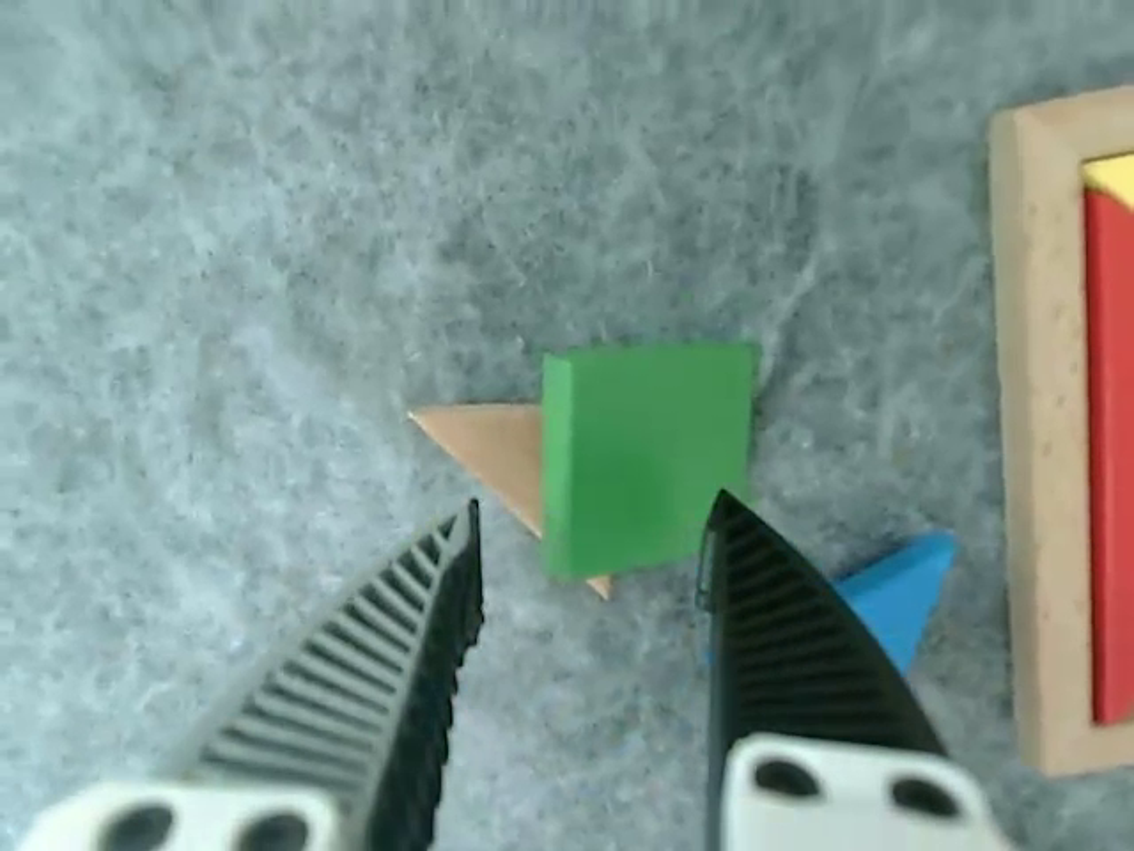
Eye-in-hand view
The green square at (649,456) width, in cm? approximately 3.4 centimetres
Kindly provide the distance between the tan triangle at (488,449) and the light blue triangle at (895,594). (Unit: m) approximately 0.071 metres
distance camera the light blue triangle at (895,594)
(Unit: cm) approximately 13.4 centimetres
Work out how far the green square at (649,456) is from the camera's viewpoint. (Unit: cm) approximately 12.4 centimetres
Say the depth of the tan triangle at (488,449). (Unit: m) approximately 0.129 metres
